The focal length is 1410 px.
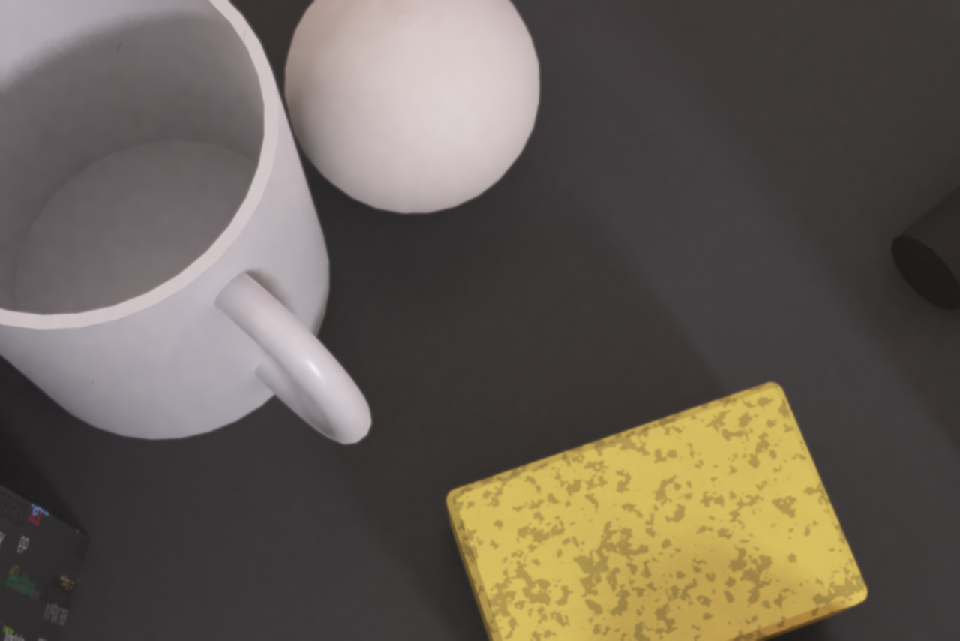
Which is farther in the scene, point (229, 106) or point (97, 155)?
point (97, 155)

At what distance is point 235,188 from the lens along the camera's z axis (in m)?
0.395

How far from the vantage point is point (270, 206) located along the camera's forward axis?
30.2 cm

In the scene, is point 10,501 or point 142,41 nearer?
point 10,501

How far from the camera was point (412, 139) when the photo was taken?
34.3 cm

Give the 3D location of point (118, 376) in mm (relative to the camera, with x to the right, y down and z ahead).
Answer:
(-82, 13, 319)

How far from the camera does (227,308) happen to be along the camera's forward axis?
30.1cm

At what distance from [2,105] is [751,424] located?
7.80 inches

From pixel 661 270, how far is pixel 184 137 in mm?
139

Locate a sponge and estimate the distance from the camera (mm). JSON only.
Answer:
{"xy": [661, 534], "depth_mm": 328}

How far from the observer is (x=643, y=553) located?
0.326m

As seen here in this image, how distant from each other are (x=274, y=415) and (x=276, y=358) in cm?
8.2

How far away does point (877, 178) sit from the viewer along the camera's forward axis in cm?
39.8

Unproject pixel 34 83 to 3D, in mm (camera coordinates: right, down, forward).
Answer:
(-111, -59, 350)

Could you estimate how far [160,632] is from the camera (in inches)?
14.23

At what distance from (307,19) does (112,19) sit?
0.158ft

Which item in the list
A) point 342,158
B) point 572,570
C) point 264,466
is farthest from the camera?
point 264,466

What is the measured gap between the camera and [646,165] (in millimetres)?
400
